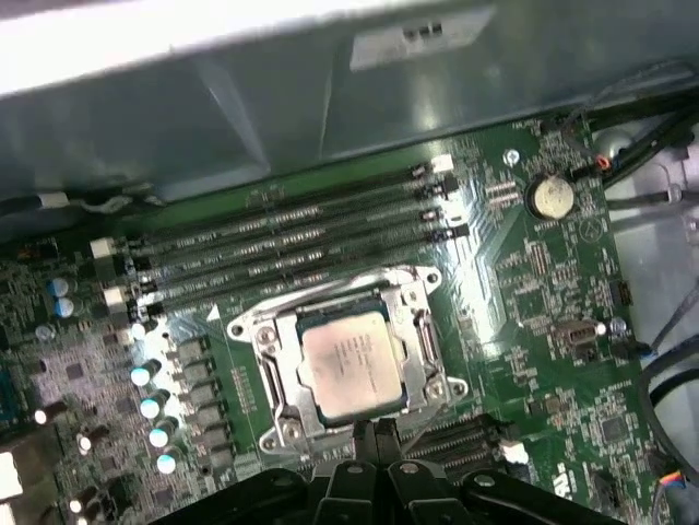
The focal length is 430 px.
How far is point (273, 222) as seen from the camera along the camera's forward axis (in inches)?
7.87

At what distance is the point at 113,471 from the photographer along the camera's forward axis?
0.199 m

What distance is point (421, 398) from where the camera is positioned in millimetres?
205

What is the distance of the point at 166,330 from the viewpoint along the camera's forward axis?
0.653ft

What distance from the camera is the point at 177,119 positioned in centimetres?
10.8

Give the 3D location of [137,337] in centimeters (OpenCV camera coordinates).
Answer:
(-9.4, 3.1, 19.1)

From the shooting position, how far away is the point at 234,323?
201mm

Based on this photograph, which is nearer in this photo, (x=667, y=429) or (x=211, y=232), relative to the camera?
(x=211, y=232)

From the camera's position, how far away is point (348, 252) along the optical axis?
20.4cm

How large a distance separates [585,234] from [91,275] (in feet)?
0.783

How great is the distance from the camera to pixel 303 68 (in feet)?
0.309

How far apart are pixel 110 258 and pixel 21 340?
6.3 centimetres

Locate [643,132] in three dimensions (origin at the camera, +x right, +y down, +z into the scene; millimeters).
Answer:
(161, -74, 233)

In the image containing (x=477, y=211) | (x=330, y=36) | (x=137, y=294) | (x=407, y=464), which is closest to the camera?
(x=330, y=36)

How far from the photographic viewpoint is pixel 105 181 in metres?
0.150

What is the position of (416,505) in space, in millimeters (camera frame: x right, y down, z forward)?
(14, 48, 88)

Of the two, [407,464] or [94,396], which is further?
[94,396]

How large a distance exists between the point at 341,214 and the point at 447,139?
63mm

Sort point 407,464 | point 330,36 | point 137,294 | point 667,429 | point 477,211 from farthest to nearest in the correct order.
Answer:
point 667,429
point 477,211
point 137,294
point 407,464
point 330,36

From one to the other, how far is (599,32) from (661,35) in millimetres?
38

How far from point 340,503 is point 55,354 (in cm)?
17.0

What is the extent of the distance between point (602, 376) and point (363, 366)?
12.6 centimetres
